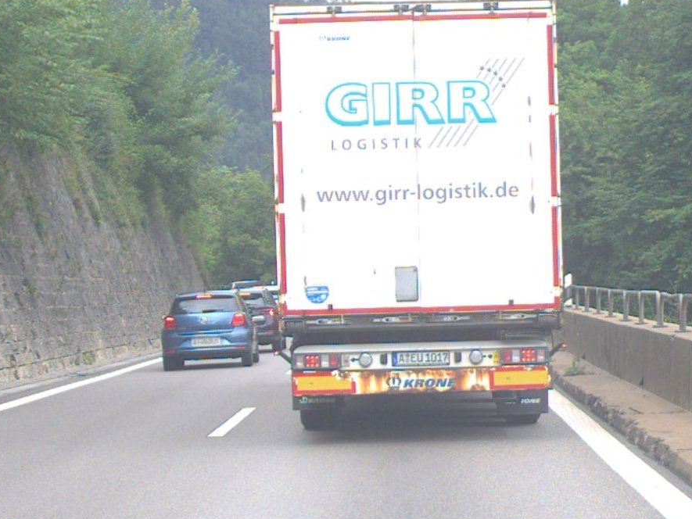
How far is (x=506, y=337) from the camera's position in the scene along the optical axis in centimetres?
2465

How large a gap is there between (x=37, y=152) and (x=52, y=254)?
3588mm

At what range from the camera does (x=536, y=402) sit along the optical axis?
2547 centimetres

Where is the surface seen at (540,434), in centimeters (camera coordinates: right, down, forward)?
(181, 162, 2481)

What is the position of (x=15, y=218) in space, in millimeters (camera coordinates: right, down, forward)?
(-5894, -726, 47932)

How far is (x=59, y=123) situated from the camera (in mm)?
48545

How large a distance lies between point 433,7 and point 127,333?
120 feet

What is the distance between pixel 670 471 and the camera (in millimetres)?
20056

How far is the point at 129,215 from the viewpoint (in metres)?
68.3

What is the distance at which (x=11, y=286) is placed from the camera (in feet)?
148

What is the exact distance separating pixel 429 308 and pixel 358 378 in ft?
2.98

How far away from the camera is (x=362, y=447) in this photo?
929 inches

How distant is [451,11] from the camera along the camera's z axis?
2318 centimetres

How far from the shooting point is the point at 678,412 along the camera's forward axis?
2538 cm

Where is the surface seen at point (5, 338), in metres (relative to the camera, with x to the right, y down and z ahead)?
(-5.39, 1.25, 42.62)
